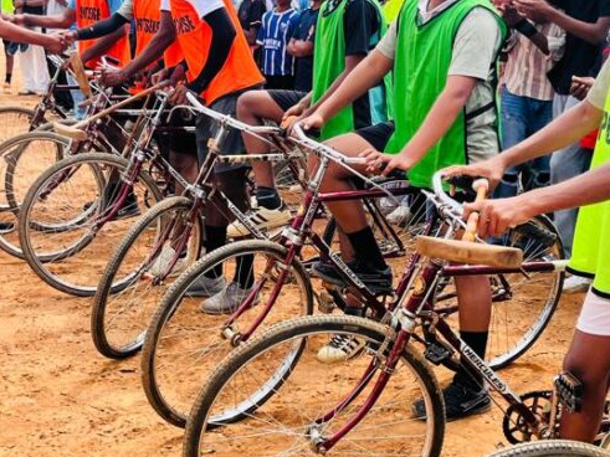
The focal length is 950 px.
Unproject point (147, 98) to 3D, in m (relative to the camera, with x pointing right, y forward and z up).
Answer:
(-0.98, 5.90, 0.81)

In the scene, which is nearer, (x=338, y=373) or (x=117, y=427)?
(x=338, y=373)

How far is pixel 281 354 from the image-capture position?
3.49 meters

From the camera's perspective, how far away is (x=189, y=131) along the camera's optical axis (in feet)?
18.5

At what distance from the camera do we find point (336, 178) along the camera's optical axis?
4286 mm

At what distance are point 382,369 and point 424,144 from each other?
40.2 inches

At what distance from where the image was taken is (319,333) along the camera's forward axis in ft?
10.6

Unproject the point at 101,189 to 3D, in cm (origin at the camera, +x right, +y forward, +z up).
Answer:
(-127, 588, 24)

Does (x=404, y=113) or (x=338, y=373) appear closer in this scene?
(x=338, y=373)

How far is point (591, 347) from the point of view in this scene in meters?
2.97

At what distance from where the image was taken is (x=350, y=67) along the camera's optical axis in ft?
16.1

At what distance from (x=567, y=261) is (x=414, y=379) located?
66cm

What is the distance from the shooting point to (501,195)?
6.74 metres

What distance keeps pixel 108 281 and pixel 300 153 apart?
1123 mm

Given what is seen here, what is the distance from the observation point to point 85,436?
163 inches

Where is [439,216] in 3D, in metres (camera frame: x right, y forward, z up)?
(0.63, 4.53, 0.05)

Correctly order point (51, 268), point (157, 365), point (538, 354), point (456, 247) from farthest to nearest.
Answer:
point (51, 268)
point (538, 354)
point (157, 365)
point (456, 247)

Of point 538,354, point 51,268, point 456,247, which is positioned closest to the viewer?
point 456,247

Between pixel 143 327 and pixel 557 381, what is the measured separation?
2554 millimetres

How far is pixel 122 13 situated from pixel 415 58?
3004 mm

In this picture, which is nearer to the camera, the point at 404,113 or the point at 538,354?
the point at 404,113

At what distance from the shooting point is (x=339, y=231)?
183 inches

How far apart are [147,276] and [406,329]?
199 centimetres
